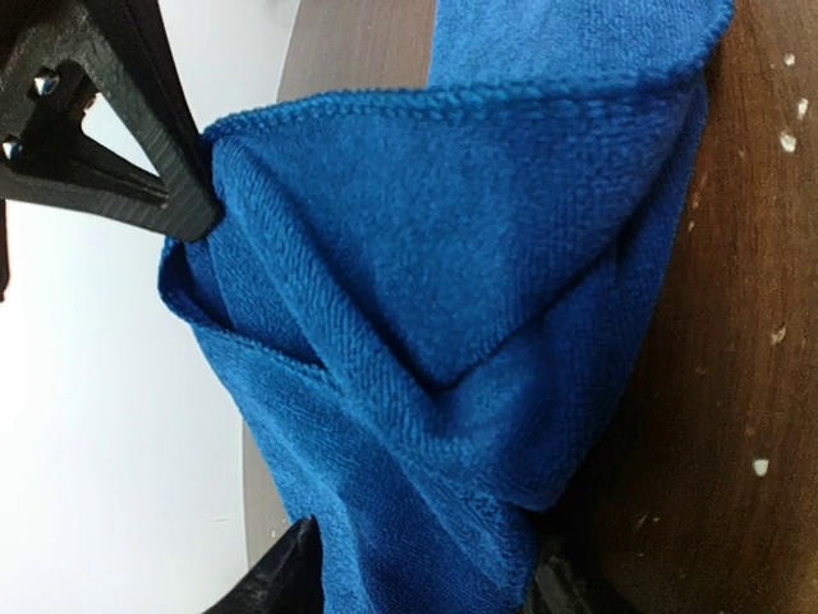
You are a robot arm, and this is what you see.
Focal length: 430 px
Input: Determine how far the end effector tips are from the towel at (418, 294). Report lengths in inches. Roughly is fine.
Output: 2
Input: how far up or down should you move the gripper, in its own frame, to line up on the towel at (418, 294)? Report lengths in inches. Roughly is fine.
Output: up: 2
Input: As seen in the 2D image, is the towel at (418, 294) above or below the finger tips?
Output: above
